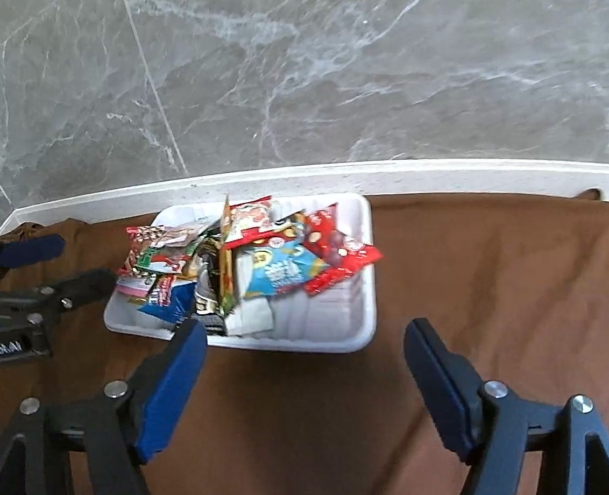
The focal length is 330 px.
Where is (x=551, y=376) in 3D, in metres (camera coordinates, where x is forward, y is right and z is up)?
(0.211, 0.215, -0.115)

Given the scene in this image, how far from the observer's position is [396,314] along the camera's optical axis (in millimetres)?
291

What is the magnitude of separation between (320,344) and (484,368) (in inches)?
5.61

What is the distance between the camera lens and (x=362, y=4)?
24.0 centimetres

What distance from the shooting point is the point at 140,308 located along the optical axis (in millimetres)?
307

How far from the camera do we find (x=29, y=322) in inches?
3.85

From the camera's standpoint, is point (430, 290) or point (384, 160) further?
point (384, 160)

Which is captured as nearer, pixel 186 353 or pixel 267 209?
pixel 186 353

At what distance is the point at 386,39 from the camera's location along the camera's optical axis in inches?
10.30

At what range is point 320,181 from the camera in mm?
376

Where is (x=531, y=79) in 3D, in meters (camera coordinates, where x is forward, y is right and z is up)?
(0.258, 0.246, 0.178)

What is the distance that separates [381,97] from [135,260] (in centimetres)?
31.5

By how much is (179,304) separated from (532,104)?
434 millimetres

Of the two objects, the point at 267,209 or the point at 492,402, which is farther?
the point at 267,209

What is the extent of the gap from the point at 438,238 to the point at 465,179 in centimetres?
8.0

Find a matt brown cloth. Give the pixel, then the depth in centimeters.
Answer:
(490, 294), 27.9 centimeters

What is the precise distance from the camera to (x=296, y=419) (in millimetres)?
241

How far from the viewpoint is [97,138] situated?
0.368 m
